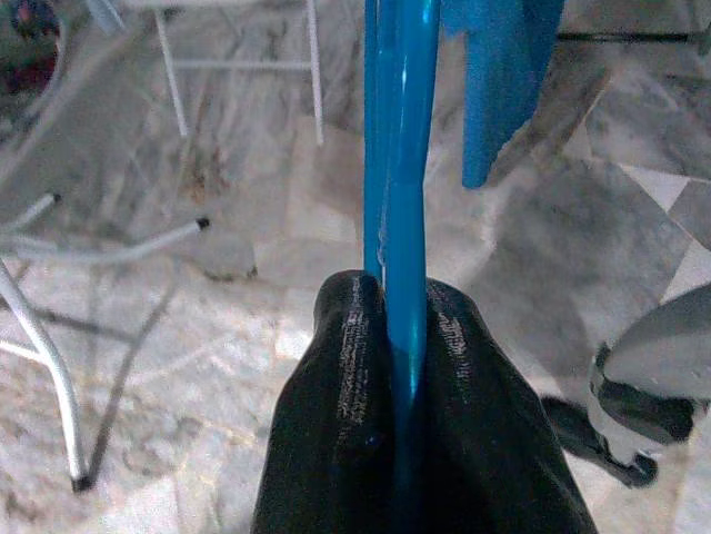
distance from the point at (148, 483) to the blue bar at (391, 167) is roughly 84.3cm
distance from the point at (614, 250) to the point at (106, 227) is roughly 108.2cm
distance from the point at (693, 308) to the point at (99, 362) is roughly 92.8cm
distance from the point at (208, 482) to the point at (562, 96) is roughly 111.7cm
